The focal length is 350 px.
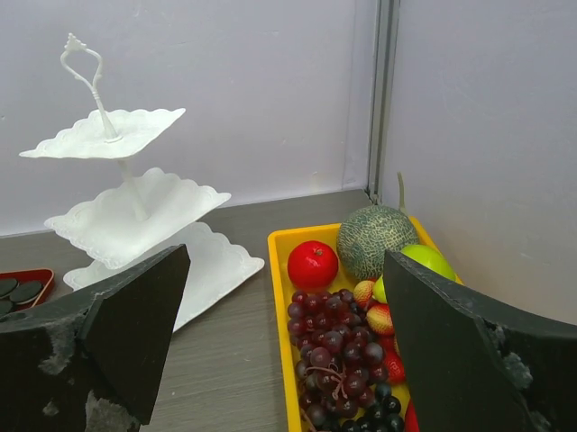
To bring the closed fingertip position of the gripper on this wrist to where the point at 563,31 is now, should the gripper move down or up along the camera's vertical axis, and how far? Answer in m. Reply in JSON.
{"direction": "up", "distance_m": 0.179}

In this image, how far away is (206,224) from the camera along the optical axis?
665 mm

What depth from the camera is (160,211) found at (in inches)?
19.87

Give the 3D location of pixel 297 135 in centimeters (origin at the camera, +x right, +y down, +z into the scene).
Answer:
(1.7, -16.9, 74.4)

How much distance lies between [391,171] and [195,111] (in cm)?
40.9

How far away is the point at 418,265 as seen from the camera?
12.2 cm

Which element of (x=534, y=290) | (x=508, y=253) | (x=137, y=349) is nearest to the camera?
(x=137, y=349)

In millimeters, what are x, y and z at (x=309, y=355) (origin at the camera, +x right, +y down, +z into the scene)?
(20, 139, 350)

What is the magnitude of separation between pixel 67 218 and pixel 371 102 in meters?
0.587

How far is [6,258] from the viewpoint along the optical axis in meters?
0.651

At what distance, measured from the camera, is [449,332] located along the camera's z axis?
0.088 m

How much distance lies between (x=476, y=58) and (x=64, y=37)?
630 mm

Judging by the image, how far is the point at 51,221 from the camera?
1.581 ft

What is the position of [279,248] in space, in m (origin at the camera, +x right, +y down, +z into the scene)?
(-0.018, 0.054, 0.573)

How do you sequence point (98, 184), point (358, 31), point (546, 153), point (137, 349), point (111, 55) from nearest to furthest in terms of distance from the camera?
point (137, 349) → point (546, 153) → point (111, 55) → point (358, 31) → point (98, 184)

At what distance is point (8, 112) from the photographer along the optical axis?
2.056ft

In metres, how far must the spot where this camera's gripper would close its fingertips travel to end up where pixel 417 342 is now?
0.063

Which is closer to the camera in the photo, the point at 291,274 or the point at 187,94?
the point at 291,274

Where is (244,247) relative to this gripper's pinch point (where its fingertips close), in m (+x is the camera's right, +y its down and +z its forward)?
(-0.080, 0.041, 0.497)

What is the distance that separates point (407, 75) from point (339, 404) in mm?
524

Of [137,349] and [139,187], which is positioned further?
[139,187]

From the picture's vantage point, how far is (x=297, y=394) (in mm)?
351

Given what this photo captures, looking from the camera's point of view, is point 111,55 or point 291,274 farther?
point 111,55

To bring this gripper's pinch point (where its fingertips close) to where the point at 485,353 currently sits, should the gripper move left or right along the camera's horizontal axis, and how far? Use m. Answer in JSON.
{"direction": "right", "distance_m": 0.043}

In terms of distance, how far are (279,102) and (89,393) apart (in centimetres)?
67.6

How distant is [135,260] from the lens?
0.444 metres

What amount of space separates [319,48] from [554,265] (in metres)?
0.522
